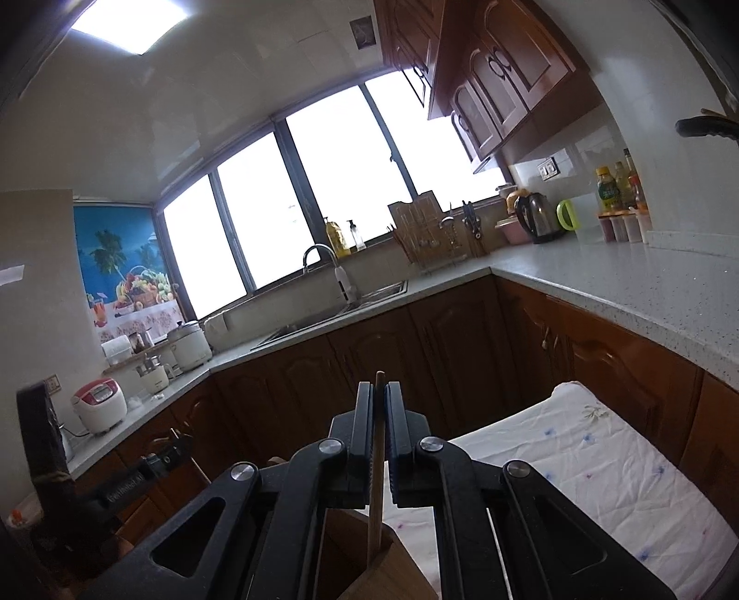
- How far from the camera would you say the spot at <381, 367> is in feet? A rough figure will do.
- 4ft.
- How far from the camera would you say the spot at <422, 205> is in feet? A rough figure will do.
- 5ft.
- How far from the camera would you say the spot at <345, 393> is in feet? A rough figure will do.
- 4ft.
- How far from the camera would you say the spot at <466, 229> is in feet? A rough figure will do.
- 5ft.
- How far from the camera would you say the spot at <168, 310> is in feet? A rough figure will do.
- 6ft.
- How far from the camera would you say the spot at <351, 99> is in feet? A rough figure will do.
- 5ft.
